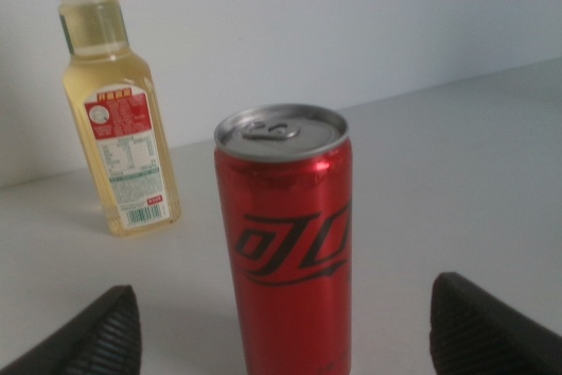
the red can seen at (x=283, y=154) forward offset from the fingertips along the gripper's axis (mm): 67
the bottle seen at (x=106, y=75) approach-axis distance ahead of gripper (mm): 228
L/R offset from the jaws to the bottle (mm; use signs: + is right): -114
Gripper-view vertical move to the red can: up
